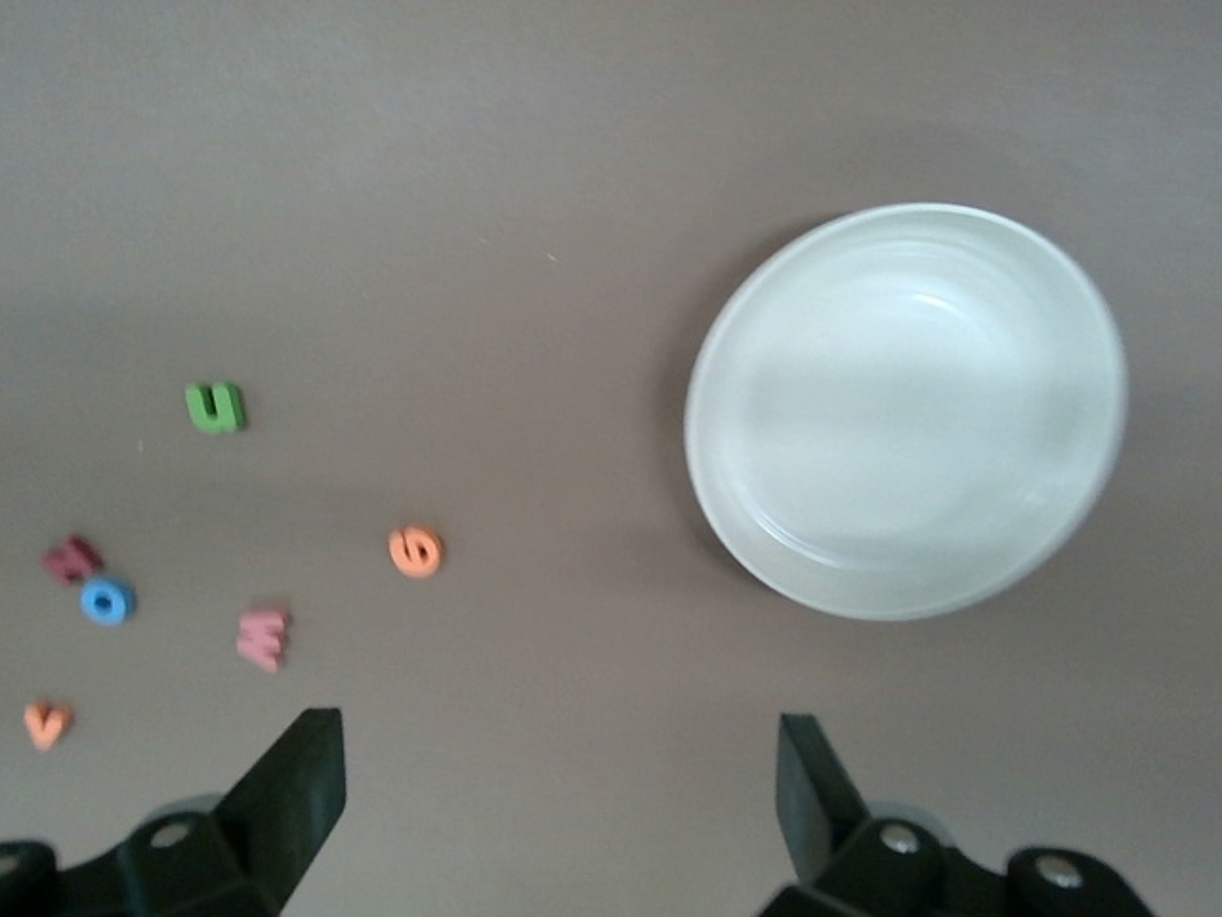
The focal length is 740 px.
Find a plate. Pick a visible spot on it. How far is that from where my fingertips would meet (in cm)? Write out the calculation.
Where the fingertips would meet: at (567, 730), depth ≈ 16.4 cm
Plate: at (905, 419), depth ≈ 36.2 cm
Ahead = object depth - fingertip depth = 36.2 - 16.4 = 19.8 cm
Right of the fingertips ≈ 15.3 cm
Down from the fingertips ≈ -8.0 cm
Total distance = √(ahead² + right² + down²) = √(19.8² + 15.3² + (-8.0)²) = 26.3 cm
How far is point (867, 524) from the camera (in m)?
0.379
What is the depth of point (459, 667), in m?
0.423
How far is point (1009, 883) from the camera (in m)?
0.098
